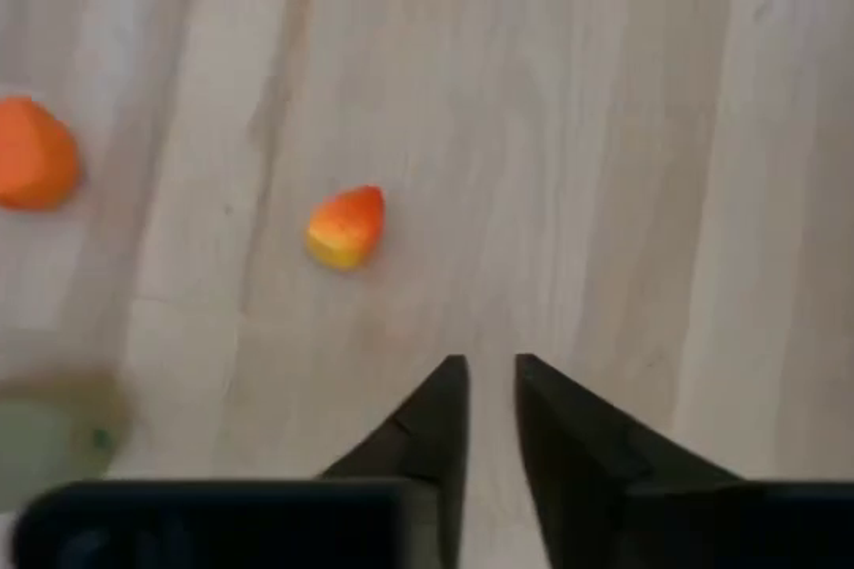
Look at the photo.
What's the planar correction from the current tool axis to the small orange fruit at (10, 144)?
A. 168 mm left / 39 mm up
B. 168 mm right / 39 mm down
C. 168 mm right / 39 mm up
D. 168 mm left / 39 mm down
A. 168 mm left / 39 mm up
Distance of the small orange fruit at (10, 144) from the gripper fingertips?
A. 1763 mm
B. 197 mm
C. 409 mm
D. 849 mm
B. 197 mm
